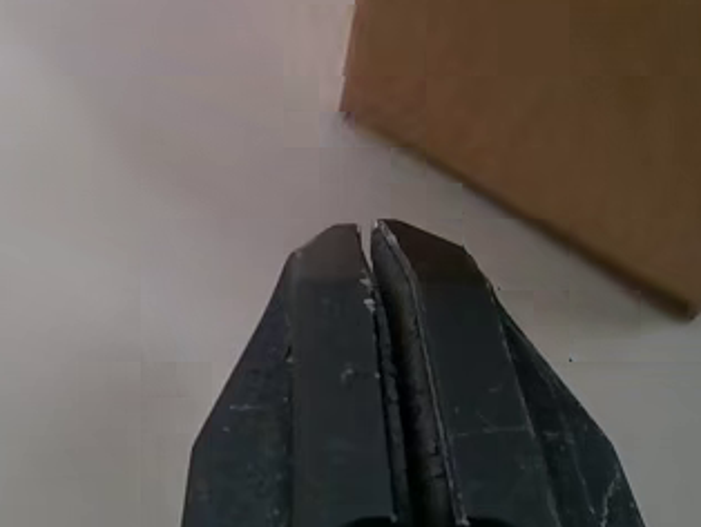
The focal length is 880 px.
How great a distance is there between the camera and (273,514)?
0.203 ft

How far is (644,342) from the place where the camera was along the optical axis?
0.123m

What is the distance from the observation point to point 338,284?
78 mm

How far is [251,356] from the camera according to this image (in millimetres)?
73

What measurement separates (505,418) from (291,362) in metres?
0.017

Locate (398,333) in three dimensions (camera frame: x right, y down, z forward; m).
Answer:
(0.004, 0.006, 0.074)

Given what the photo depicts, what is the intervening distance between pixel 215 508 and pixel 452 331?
0.023 metres

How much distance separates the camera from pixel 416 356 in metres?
0.070

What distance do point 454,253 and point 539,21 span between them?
3.2cm

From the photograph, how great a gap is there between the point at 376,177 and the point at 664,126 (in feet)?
0.144

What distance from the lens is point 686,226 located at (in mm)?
112

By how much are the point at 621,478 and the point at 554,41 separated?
0.052 m

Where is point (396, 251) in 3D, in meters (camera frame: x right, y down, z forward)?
(0.004, -0.001, 0.082)

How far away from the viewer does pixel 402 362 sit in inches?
2.82

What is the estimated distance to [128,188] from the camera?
0.124 meters

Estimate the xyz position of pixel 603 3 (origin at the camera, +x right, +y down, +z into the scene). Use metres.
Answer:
(0.026, -0.027, 0.091)

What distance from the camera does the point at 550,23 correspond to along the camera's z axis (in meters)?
0.097
